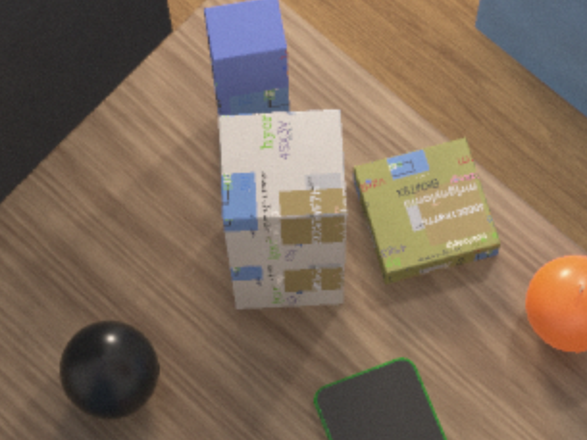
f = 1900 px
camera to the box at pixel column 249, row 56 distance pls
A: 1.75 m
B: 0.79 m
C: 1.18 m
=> C
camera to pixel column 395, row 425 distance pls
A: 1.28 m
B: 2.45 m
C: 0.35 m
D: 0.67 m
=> A
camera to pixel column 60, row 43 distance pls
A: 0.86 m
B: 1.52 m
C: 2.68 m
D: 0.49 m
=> B
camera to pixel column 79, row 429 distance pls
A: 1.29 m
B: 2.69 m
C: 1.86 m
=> A
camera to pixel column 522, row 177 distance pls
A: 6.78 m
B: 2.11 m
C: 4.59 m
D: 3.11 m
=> B
